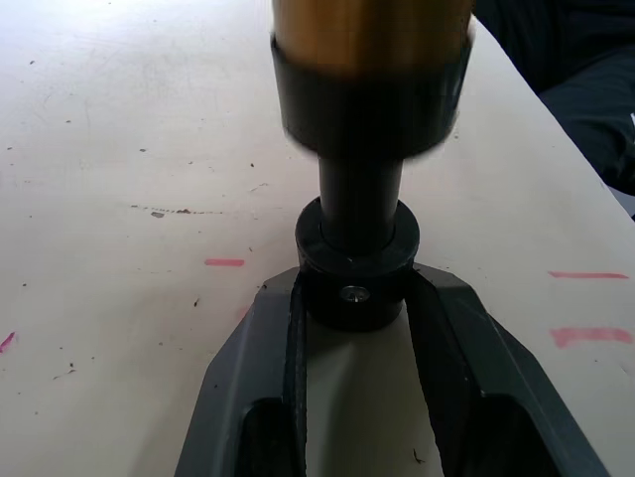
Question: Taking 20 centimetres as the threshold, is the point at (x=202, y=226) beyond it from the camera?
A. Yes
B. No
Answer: B

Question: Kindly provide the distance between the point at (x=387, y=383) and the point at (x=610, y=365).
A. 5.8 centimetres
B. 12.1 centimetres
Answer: A

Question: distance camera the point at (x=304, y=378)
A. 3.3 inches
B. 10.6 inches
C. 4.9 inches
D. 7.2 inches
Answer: A

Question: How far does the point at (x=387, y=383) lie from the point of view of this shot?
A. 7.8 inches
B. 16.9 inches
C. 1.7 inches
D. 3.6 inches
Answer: D

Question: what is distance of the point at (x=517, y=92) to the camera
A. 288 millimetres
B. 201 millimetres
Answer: B

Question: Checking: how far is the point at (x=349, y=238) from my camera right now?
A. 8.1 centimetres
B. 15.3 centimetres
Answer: A

